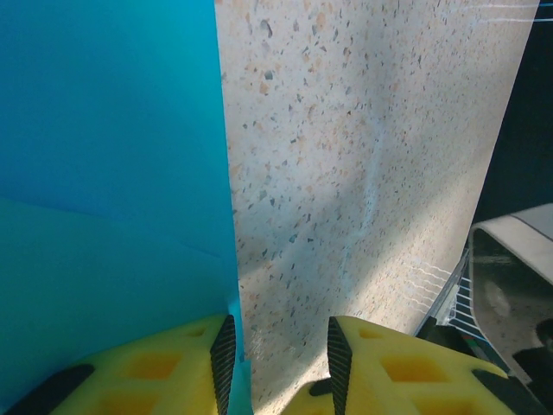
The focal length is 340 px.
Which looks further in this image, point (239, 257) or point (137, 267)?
point (239, 257)

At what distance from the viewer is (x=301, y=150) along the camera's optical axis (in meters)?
0.104

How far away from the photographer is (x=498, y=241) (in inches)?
3.29

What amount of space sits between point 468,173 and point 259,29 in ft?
1.199

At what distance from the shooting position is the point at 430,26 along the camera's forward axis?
159mm

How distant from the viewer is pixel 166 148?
66 mm

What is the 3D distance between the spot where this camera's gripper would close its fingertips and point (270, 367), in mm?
48

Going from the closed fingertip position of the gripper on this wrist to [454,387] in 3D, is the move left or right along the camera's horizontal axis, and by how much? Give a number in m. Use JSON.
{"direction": "right", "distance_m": 0.029}

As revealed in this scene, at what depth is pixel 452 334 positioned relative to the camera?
129 mm

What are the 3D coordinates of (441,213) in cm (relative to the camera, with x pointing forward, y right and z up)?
(30.9, 15.2, -0.6)

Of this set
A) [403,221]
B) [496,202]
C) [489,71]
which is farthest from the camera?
[496,202]

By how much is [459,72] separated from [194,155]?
0.218m

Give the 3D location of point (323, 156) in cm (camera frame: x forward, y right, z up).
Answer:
(11.6, 1.6, 1.7)

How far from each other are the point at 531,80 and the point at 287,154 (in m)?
0.571

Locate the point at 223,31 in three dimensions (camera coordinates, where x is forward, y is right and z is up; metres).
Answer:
(0.070, -0.011, 0.037)

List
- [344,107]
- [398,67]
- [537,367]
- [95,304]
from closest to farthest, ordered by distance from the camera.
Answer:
[95,304]
[537,367]
[344,107]
[398,67]

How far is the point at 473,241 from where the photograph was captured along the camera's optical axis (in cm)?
9.6

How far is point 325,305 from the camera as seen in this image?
157 mm

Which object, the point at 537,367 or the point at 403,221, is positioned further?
the point at 403,221

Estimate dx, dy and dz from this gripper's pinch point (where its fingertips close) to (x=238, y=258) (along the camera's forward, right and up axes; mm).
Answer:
(3, -12, 20)

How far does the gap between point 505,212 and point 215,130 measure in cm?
62.6

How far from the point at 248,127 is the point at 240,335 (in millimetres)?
64

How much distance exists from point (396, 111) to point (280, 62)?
88mm

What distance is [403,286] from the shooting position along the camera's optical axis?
0.903ft

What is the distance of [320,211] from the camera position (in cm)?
12.6

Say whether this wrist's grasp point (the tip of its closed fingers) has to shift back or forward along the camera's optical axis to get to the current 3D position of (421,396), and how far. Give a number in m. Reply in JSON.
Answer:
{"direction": "back", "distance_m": 0.037}
